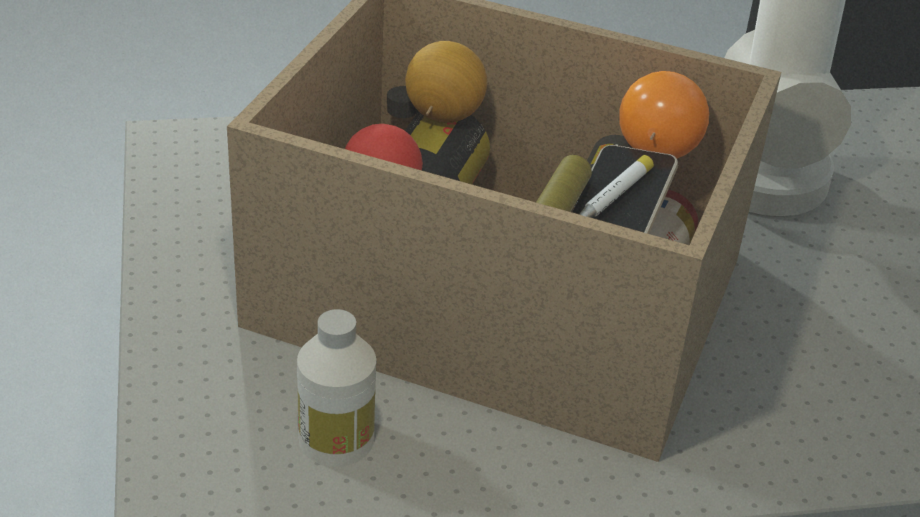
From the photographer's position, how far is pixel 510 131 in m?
1.390

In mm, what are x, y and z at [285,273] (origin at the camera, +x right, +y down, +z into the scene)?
(-152, 13, 1210)

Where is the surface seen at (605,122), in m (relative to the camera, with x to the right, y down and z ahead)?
(0.141, -0.132, 1.342)

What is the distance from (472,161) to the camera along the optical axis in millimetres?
1319

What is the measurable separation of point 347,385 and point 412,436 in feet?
0.367

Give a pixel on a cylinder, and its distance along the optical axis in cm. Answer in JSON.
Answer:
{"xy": [566, 183], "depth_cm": 119.0}

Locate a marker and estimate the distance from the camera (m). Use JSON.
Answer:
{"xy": [617, 187], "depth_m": 1.202}

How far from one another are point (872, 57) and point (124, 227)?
5.230ft

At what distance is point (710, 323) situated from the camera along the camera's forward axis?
1.289 metres

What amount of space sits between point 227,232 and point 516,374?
1.209 ft

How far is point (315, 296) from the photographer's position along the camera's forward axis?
1.213 metres

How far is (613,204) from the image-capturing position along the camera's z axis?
1.212m

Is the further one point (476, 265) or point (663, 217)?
point (663, 217)

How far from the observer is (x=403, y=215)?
3.676ft

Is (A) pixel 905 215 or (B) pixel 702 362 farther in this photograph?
(A) pixel 905 215

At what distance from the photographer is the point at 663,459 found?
46.26 inches

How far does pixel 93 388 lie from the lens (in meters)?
2.235

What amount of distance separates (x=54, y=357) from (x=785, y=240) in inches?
52.38

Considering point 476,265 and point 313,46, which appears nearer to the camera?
point 476,265
